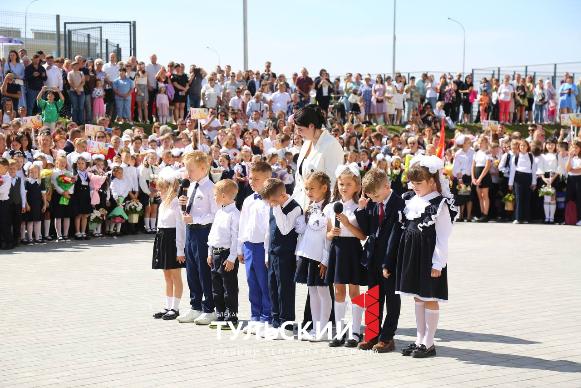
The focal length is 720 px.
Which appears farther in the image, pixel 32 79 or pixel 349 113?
pixel 349 113

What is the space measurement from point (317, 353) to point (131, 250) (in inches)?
270

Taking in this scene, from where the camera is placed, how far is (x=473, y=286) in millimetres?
9297

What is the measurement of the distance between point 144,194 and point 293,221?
326 inches

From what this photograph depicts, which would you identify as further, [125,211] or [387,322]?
[125,211]

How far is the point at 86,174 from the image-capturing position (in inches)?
544

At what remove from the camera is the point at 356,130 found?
24297 mm

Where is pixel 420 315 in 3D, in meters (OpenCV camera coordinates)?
(1.13, 1.05, 6.25)

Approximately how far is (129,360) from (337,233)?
2122mm

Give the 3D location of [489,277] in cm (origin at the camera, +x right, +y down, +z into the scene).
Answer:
(273, 115, 990)

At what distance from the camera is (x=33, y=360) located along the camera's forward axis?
6039 mm

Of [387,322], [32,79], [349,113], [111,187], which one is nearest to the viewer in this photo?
[387,322]

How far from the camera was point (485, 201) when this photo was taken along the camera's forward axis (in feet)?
56.2

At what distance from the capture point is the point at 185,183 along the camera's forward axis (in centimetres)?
760

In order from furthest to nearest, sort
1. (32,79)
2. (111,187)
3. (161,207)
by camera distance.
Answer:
(32,79)
(111,187)
(161,207)

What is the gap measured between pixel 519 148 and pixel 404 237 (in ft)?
37.7

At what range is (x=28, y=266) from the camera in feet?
35.4

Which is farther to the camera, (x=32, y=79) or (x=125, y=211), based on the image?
(x=32, y=79)

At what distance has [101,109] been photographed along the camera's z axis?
64.5 feet

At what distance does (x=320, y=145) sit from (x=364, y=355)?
7.23ft

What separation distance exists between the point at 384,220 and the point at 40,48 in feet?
65.7

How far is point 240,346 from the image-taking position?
654 centimetres

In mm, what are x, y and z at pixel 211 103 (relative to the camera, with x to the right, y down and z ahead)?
(-2299, -2650, 21062)
